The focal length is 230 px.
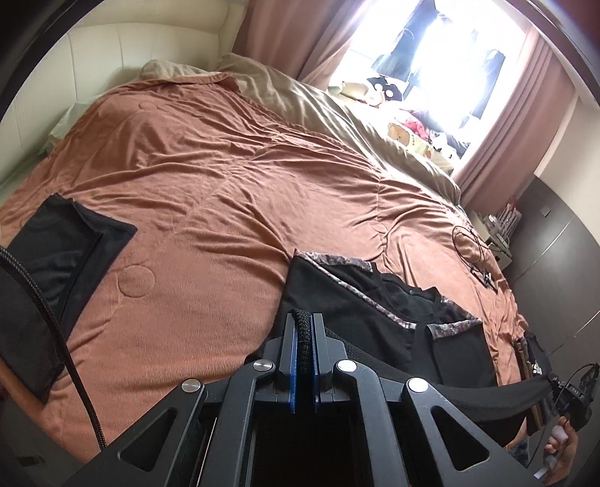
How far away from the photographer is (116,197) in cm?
31.4

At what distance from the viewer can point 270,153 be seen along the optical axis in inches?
24.27

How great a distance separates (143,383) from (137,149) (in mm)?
468

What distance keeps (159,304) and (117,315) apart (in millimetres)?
59

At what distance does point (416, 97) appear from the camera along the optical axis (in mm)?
1540

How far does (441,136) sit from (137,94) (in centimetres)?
197.9

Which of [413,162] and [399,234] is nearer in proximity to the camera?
[399,234]

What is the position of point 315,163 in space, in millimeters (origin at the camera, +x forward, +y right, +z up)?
(648, 45, 285)

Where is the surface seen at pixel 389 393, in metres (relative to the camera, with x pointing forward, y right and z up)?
(0.066, 0.031, -0.047)

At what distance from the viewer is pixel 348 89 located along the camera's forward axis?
1.204m

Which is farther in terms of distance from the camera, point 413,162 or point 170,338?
point 413,162

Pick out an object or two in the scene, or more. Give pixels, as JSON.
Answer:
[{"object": "black garment", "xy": [56, 255]}, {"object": "braided black cable", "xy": [56, 318]}]

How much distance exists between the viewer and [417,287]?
0.459 meters

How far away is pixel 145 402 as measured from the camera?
0.537ft

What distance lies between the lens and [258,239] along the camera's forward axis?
38.7 cm

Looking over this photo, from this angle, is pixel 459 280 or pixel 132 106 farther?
pixel 459 280

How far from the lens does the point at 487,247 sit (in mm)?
789

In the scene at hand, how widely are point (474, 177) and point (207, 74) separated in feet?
6.038
